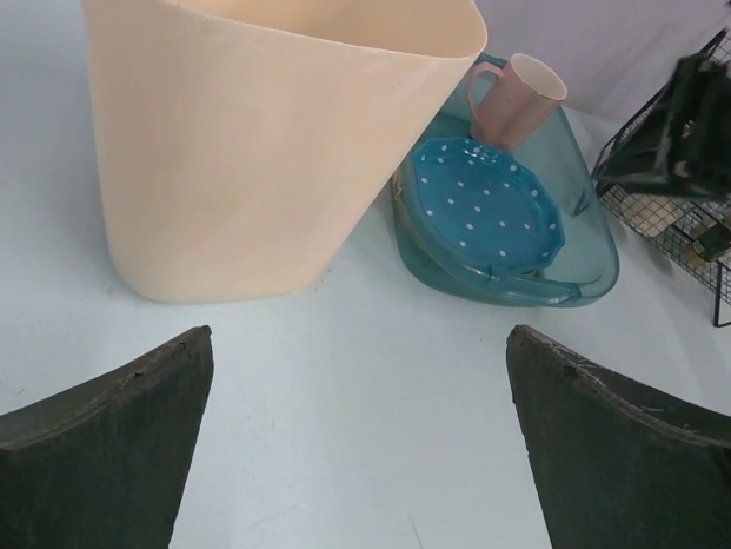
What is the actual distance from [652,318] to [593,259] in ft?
0.548

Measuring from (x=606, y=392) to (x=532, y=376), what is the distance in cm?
3.4

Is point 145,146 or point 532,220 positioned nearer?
point 145,146

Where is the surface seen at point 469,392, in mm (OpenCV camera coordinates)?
(97, 110, 472)

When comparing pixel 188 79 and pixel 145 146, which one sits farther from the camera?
pixel 145 146

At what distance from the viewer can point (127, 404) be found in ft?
0.314

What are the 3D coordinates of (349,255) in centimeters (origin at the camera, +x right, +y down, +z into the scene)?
(-1.6, -1.9, 50.4)

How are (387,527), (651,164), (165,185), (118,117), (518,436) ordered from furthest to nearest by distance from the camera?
(518,436)
(651,164)
(387,527)
(165,185)
(118,117)

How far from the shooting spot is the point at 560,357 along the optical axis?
0.370 ft

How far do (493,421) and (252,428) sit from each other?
0.726ft

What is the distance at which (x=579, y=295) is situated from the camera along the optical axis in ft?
1.581

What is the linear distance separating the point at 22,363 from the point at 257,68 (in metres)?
0.271

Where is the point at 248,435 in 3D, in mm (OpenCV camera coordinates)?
(-86, 119, 374)

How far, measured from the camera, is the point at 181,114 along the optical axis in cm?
24.0

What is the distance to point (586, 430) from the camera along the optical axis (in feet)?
0.317

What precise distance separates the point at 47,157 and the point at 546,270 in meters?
0.526

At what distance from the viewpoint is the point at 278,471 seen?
369 mm

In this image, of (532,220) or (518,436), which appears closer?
(518,436)

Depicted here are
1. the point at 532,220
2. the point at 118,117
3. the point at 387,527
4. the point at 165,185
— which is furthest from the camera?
the point at 532,220

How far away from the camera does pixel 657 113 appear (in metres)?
0.431

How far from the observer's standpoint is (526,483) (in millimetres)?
444

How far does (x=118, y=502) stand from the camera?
0.304 ft

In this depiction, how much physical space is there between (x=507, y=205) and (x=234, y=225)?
1.241 feet
